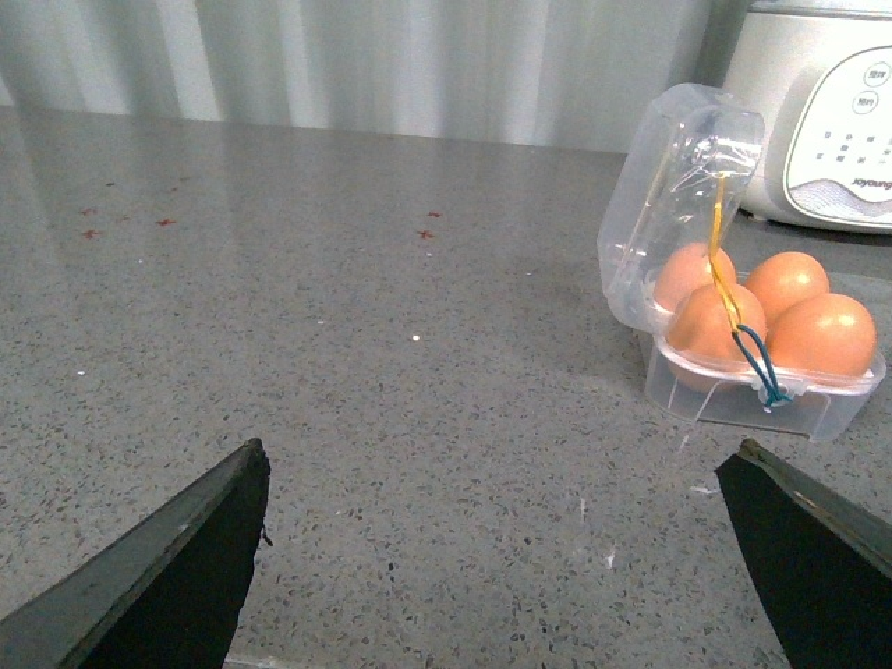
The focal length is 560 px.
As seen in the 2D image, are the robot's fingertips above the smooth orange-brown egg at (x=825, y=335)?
no

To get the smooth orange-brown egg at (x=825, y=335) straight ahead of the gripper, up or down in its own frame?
down

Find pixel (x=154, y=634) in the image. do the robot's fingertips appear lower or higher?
higher

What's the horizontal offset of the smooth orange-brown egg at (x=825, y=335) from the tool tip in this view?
right: 6.3 in

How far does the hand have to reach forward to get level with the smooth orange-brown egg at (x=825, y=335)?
5.3 in

